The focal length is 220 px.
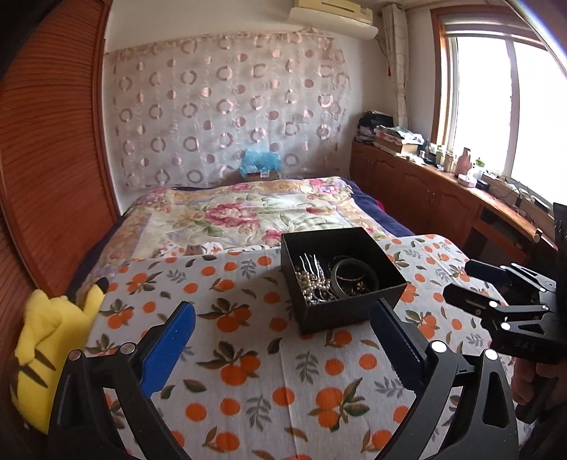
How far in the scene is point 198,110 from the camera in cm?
156.0

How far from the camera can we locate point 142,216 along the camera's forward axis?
3.198 feet

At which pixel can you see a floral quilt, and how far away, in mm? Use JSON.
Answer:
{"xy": [248, 212], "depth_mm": 1088}

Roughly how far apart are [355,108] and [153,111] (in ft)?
6.371

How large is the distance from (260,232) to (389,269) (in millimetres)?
719

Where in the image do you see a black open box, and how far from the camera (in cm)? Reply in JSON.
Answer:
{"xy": [349, 312], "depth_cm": 22.1}

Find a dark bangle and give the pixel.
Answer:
[354,274]

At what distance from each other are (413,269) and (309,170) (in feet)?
6.357

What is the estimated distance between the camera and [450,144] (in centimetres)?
137.9

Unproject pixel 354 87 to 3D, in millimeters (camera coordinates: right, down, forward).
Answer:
(717, -1550, 1716)

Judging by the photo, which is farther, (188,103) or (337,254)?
(188,103)

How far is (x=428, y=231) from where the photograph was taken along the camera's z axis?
1318 millimetres

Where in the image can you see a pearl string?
(312,283)

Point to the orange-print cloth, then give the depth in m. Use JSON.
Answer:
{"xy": [248, 372], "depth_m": 0.192}

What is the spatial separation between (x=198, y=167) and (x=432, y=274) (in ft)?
6.559

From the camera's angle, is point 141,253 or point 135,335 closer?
point 135,335

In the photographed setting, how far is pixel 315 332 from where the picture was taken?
234 mm

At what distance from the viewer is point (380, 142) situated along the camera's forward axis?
5.494 feet

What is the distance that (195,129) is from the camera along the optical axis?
5.390 feet

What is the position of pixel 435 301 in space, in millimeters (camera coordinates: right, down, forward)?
(231, 92, 263)

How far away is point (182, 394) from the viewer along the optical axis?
0.529 ft

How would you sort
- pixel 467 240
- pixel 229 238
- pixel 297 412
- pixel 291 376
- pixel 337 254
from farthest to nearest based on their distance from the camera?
pixel 467 240 > pixel 229 238 > pixel 337 254 > pixel 291 376 > pixel 297 412

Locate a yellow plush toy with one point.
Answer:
[53, 336]
